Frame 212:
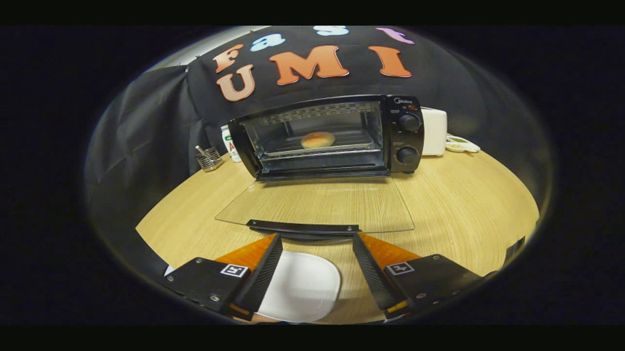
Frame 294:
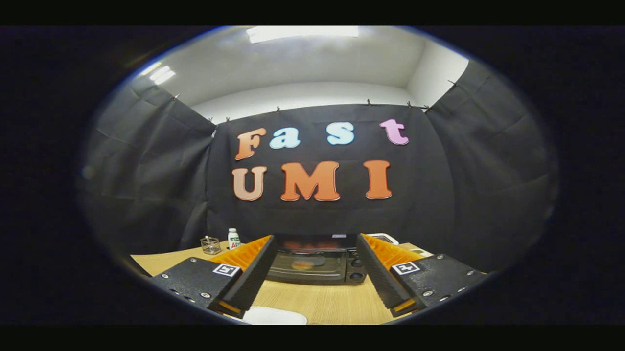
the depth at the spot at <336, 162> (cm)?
105.5

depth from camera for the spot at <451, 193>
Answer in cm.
80.8

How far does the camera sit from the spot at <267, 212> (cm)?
106.0

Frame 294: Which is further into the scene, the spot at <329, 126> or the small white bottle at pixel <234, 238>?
spot at <329, 126>

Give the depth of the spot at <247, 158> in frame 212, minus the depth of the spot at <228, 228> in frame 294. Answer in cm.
-74.4

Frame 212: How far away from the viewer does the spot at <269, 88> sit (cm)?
76.8

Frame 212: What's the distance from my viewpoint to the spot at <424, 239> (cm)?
15.6

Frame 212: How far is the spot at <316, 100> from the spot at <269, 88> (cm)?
74.0

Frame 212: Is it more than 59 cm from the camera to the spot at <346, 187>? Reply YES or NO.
NO

